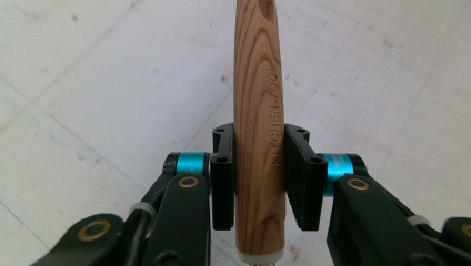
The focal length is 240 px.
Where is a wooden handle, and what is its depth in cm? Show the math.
Location: (259, 118)
Edges: (234, 132), (283, 131)
Apparent size = √((283 − 234)² + (132 − 131)²) = 49 px
Physical size ≈ 1.9 cm
Distance from the camera = focal length × physical size / apparent size = 240 × 1.9 / 49 = 9.3 cm
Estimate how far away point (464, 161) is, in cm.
17.2
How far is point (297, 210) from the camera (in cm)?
8.3
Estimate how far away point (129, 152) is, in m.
0.176
